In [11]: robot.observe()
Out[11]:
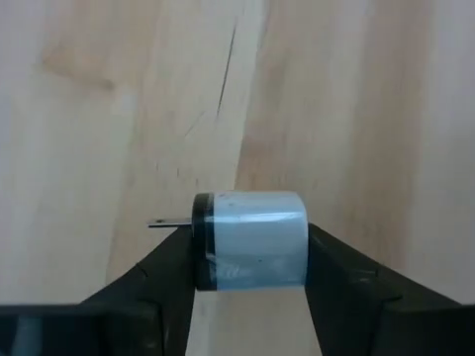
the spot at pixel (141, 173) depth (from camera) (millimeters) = 128
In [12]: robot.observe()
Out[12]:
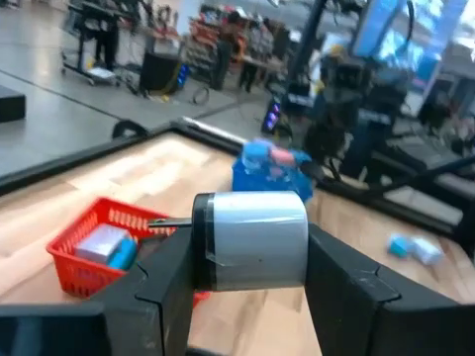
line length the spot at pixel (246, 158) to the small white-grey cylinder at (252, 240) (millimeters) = 488
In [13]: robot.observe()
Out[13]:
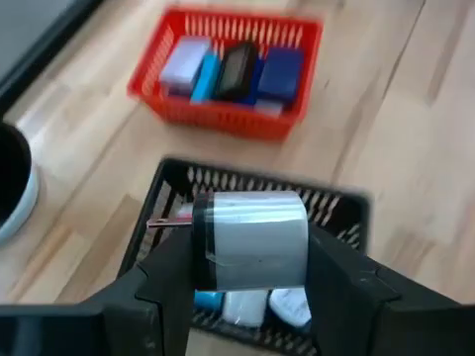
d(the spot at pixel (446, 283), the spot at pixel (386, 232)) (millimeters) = 53
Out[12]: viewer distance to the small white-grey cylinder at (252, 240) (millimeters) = 89
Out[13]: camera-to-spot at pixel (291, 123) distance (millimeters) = 249
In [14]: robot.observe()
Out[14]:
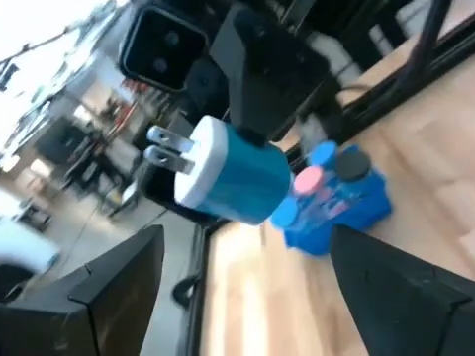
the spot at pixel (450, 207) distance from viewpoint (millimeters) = 381
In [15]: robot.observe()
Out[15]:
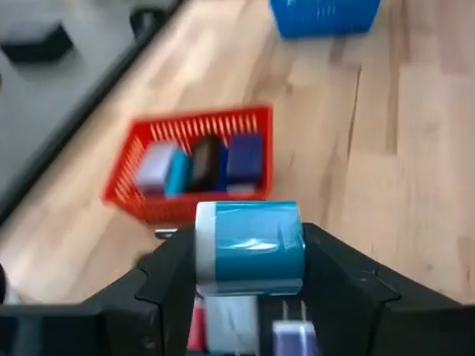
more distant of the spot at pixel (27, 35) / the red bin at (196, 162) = spot at pixel (27, 35)
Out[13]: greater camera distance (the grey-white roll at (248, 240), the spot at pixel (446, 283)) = spot at pixel (446, 283)
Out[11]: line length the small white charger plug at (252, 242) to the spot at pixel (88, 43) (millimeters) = 104
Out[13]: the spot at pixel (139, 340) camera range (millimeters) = 46
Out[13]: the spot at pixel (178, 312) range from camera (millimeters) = 71
